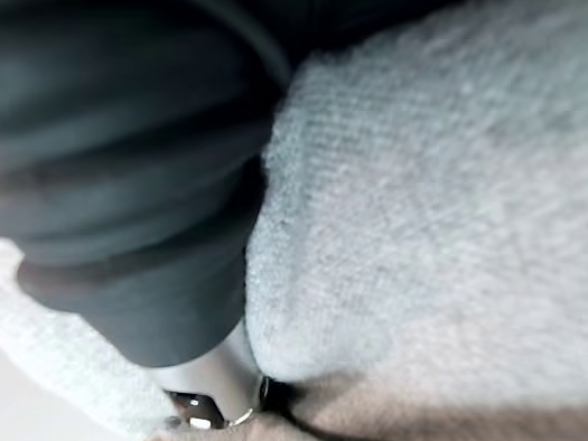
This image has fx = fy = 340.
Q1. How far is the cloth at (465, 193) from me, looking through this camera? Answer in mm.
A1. The cloth at (465, 193) sits about 47 millimetres away.

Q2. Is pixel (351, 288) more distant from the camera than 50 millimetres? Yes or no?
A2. yes

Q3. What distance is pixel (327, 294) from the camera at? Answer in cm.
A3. It's about 6.4 centimetres away.

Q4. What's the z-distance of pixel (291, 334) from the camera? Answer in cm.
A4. About 7.1 centimetres.

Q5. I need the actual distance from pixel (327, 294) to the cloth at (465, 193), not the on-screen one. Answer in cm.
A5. Close to 3.0 centimetres.

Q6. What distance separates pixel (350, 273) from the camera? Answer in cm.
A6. 6.2 centimetres or so.

